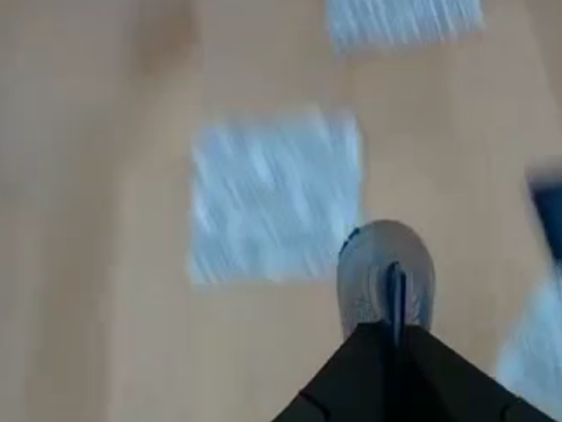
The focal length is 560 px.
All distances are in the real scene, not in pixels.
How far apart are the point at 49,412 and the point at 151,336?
6.4 centimetres

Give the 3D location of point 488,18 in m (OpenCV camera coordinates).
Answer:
(0.109, -0.101, 0.291)

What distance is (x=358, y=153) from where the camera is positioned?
28.4 centimetres

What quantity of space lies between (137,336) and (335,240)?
0.360 ft

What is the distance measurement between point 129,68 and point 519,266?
0.852 ft

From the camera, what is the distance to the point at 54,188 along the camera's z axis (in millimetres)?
343

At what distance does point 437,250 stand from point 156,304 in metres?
0.142

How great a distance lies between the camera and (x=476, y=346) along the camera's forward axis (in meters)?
0.227

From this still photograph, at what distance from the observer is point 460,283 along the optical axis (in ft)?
0.789

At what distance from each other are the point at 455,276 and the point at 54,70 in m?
0.290

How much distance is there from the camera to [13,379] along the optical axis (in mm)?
299

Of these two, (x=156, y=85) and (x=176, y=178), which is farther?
(x=156, y=85)

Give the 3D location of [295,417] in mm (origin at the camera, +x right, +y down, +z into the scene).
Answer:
(2, 25, 67)

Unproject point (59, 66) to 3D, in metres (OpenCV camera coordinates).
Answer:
(-0.142, -0.092, 0.385)

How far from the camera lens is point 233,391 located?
0.839 ft

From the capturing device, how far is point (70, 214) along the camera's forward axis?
33.1 cm

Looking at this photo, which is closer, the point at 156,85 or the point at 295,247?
the point at 295,247

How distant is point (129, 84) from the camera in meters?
0.358

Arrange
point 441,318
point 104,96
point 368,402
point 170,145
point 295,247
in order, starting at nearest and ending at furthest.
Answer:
1. point 368,402
2. point 441,318
3. point 295,247
4. point 170,145
5. point 104,96

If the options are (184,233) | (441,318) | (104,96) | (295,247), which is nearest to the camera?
(441,318)

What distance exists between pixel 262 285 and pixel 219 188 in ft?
0.202

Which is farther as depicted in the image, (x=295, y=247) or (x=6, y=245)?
(x=6, y=245)

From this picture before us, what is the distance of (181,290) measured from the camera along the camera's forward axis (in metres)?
0.286
